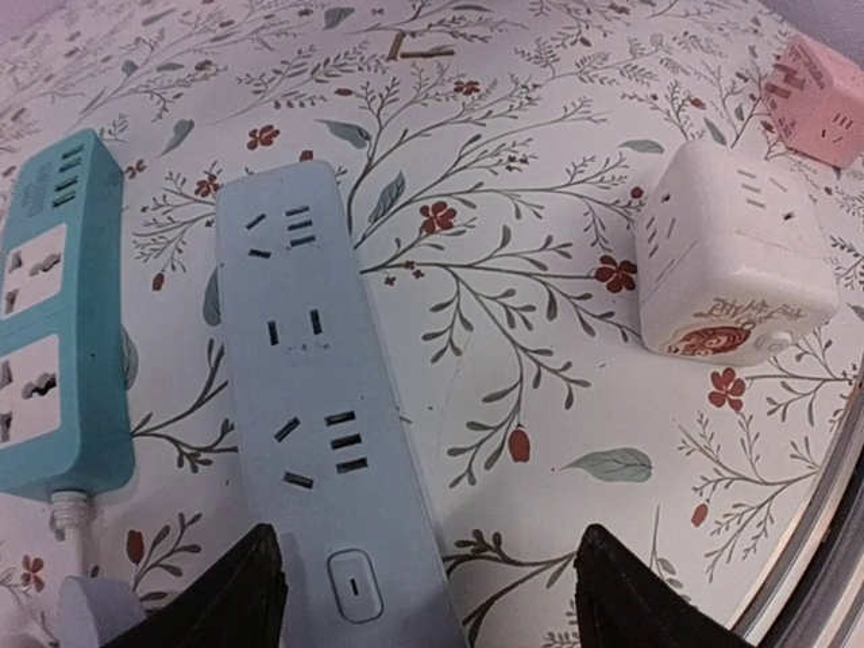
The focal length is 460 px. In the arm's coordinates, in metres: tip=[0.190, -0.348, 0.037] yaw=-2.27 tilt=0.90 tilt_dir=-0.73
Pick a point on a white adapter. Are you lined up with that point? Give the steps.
White adapter: pixel (326, 455)
Where the gripper would land if lowered vertically: (428, 552)
Error right in the image ~ -0.026 m
Error up in the image ~ 0.024 m
Image right, in the arm's axes = (cos(yaw), sin(yaw)) = (cos(-2.27), sin(-2.27)) = (-0.644, -0.765)
Image up, in the arm's axes = (-sin(yaw), cos(yaw)) = (0.765, -0.644)
Move = error right * image right + error up * image up = -0.026 * (-0.644, -0.765) + 0.024 * (0.765, -0.644) = (0.035, 0.004) m
New position = tip + move = (0.190, -0.348) + (0.035, 0.004) = (0.225, -0.344) m
Distance to move = sqrt(0.035**2 + 0.004**2) = 0.035 m
Lined up (within 0.02 m)? 0.035 >= 0.02, so no
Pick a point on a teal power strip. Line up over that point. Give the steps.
Teal power strip: pixel (64, 417)
Where the gripper would land if lowered vertically: (428, 552)
Error right in the image ~ -0.111 m
Error up in the image ~ 0.025 m
Image right, in the arm's axes = (cos(yaw), sin(yaw)) = (cos(-2.27), sin(-2.27)) = (-0.644, -0.765)
Image up, in the arm's axes = (-sin(yaw), cos(yaw)) = (0.765, -0.644)
Move = error right * image right + error up * image up = -0.111 * (-0.644, -0.765) + 0.025 * (0.765, -0.644) = (0.091, 0.069) m
New position = tip + move = (0.190, -0.348) + (0.091, 0.069) = (0.281, -0.279) m
Distance to move = sqrt(0.091**2 + 0.069**2) = 0.114 m
Lined up already (within 0.02 m)? 0.114 >= 0.02, so no
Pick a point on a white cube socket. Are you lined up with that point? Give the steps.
White cube socket: pixel (736, 277)
Where the gripper would land if lowered vertically: (428, 552)
Error right in the image ~ 0.083 m
Error up in the image ~ 0.063 m
Image right, in the arm's axes = (cos(yaw), sin(yaw)) = (cos(-2.27), sin(-2.27)) = (-0.644, -0.765)
Image up, in the arm's axes = (-sin(yaw), cos(yaw)) = (0.765, -0.644)
Move = error right * image right + error up * image up = 0.083 * (-0.644, -0.765) + 0.063 * (0.765, -0.644) = (-0.005, -0.104) m
New position = tip + move = (0.190, -0.348) + (-0.005, -0.104) = (0.185, -0.452) m
Distance to move = sqrt((-0.005)**2 + (-0.104)**2) = 0.104 m
Lined up (within 0.02 m)? 0.104 >= 0.02, so no
